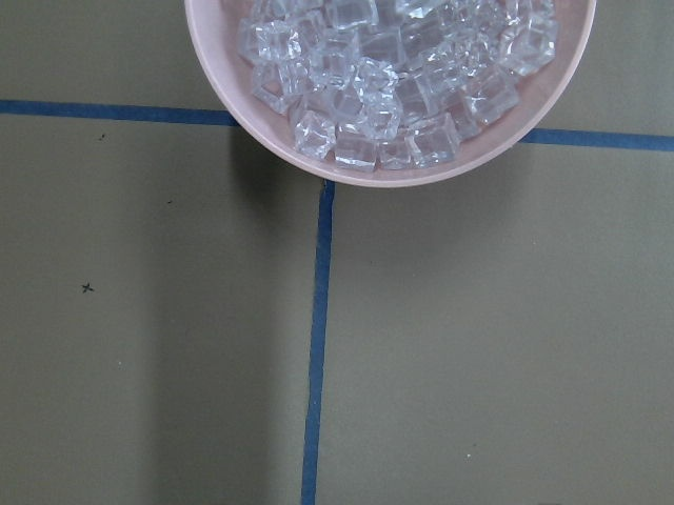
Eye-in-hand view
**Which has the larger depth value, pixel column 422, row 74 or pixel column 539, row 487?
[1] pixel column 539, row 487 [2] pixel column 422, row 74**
1

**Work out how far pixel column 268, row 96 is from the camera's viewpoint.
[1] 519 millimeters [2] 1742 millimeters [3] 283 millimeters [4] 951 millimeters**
3

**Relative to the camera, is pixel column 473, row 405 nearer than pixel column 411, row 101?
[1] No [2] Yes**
1

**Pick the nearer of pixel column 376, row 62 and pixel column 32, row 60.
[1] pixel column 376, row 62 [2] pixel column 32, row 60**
1

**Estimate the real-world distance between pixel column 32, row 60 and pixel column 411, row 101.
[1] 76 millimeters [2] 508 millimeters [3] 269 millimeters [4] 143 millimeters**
3

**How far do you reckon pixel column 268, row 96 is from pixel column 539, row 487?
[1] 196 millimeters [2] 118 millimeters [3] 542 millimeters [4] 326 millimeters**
4

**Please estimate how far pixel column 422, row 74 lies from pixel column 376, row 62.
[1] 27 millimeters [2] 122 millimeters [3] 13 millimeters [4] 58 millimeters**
1

